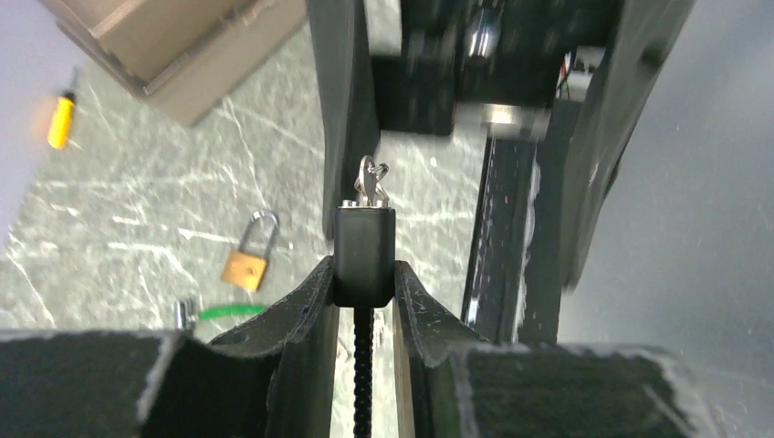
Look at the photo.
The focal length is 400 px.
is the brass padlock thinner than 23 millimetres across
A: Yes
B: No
B
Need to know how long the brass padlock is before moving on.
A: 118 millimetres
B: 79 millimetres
A
